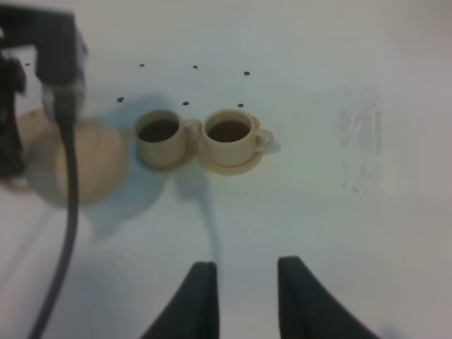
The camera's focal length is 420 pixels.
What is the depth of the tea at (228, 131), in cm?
41.0
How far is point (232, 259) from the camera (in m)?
0.36
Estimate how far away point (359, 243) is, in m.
0.36
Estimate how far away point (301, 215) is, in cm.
38.2
